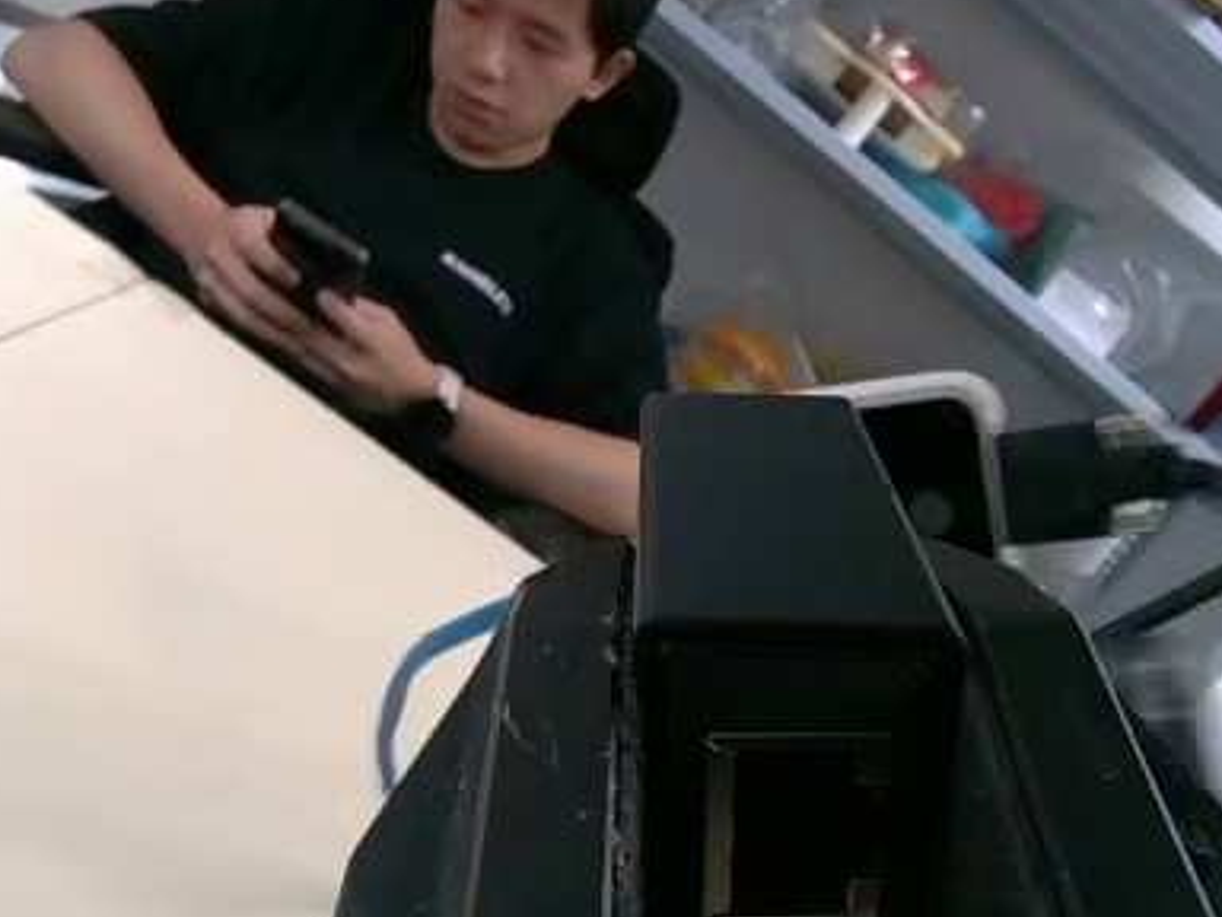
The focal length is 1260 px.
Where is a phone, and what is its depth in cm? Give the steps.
Location: (329, 262)
Edges: (305, 207), (336, 294)
Size in pixels = sqrt((336 - 305)**2 + (294 - 207)**2) = 92 px
Physical size ~ 6.4 cm
Depth = focal length * physical size / size in pixels = 1260 * 6.4 / 92 = 87.7 cm
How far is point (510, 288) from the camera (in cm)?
112.7
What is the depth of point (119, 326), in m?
0.610
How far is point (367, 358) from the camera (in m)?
0.934
